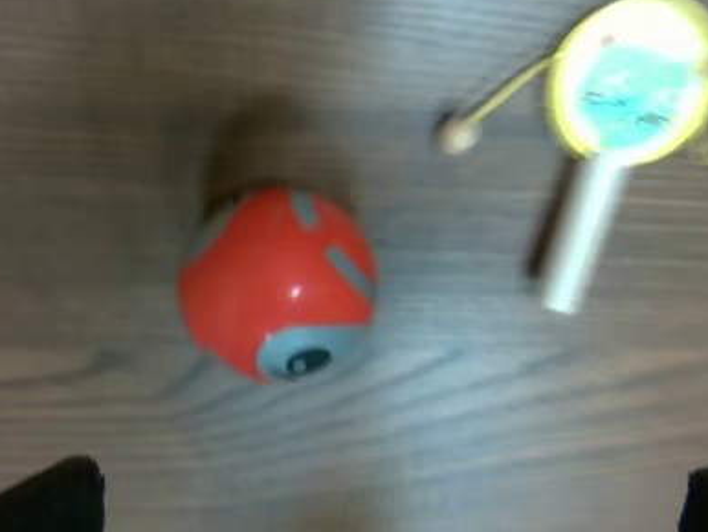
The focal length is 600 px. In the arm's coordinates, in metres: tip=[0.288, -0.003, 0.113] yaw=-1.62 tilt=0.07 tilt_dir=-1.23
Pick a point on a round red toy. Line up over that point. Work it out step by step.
Round red toy: at (277, 281)
Spot straight below the gripper: (375, 273)
Gap right in the image ≈ -0.026 m
Gap up in the image ≈ 0.006 m
Image right, in the arm's axes = (cos(yaw), sin(yaw)) = (cos(-1.62), sin(-1.62)) = (-0.049, -0.999)
Image up, in the arm's axes = (-sin(yaw), cos(yaw)) = (0.999, -0.049)
Move = gap right · image right + gap up · image up = -0.026 · (-0.049, -0.999) + 0.006 · (0.999, -0.049) = (0.007, 0.026) m
Goal = tip + move = (0.288, -0.003) + (0.007, 0.026) = (0.295, 0.023) m
Distance to move = √(0.007² + 0.026²) = 0.027 m
Lined up already (within 0.02 m)? 0.027 ≥ 0.02, so no
